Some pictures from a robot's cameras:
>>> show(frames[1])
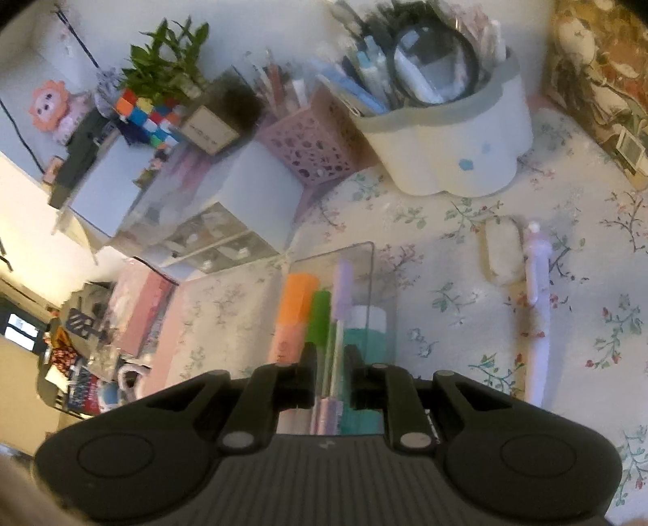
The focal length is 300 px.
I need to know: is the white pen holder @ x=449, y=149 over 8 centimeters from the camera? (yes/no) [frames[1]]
Yes
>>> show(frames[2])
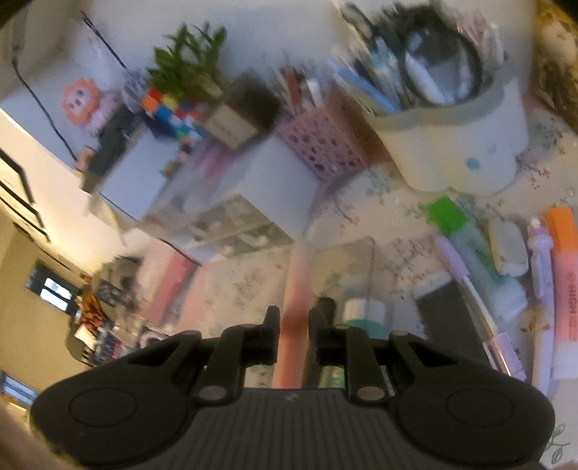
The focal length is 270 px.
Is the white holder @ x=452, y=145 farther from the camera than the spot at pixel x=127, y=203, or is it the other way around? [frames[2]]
The spot at pixel x=127, y=203
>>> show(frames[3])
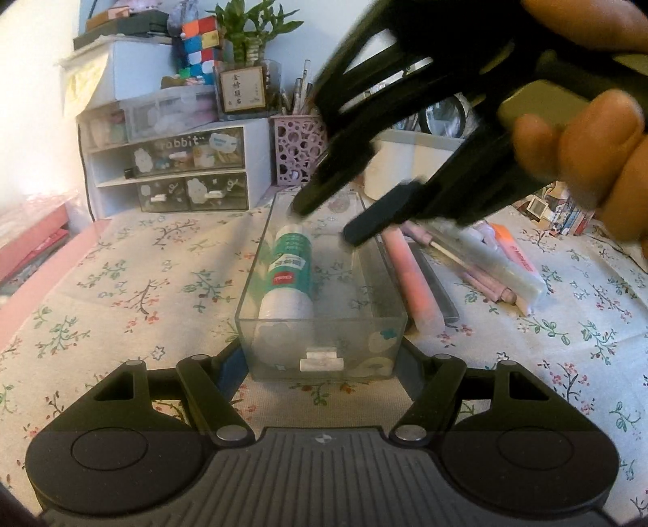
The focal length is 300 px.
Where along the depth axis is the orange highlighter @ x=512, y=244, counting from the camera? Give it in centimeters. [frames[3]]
24.5 centimeters
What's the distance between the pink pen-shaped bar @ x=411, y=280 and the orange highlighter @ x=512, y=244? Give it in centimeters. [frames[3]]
14.0 centimeters
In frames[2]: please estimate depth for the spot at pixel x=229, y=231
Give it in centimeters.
32.9 centimeters
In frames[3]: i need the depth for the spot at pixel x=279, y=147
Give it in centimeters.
37.3 centimeters
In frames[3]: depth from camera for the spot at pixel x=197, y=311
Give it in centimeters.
18.4 centimeters
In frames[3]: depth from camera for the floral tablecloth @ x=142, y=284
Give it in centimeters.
20.7 centimeters
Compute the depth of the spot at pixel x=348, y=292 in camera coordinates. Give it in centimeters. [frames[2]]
23.0 centimeters
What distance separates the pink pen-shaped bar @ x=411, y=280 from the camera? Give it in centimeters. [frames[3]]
18.7 centimeters
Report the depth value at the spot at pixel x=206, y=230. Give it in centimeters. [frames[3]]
27.9 centimeters
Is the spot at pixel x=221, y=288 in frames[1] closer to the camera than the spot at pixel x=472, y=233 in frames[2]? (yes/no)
No
